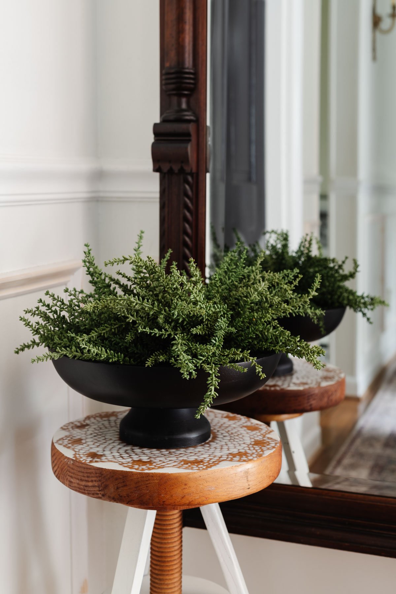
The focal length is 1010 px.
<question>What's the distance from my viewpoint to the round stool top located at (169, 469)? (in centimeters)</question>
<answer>I'd estimate 134.9 cm.</answer>
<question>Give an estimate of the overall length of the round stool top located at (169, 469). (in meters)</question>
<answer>Around 0.310 m long.</answer>
